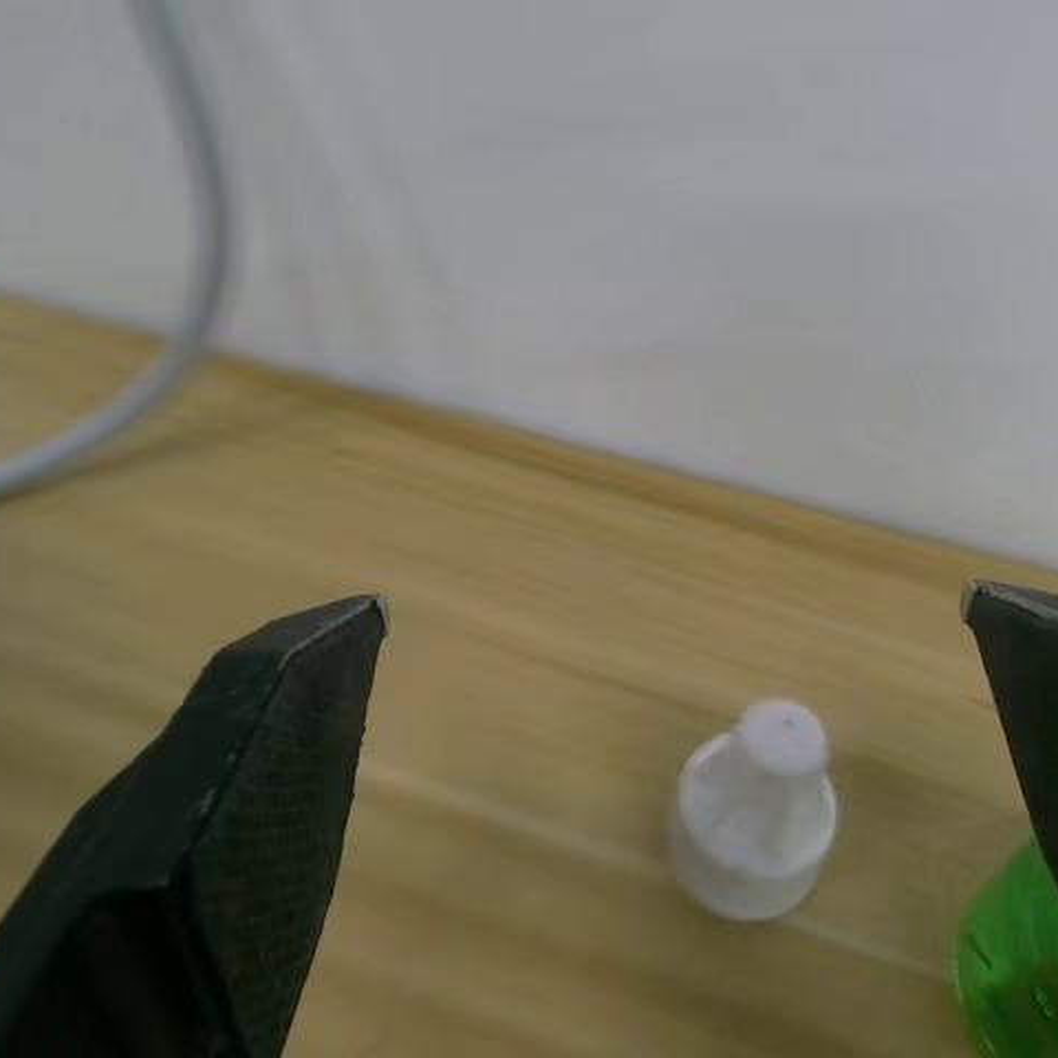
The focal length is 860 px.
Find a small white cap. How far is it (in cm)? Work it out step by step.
Pixel: (754, 814)
Edges: (675, 808), (838, 808)
Size in the image = 838 − 675 = 163 px
True size ≈ 2.6 cm
Distance = focal length × true size / size in the image = 860 × 2.6 / 163 = 13.7 cm
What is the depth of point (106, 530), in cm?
19.5
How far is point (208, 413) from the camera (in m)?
0.23
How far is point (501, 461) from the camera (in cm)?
22.8
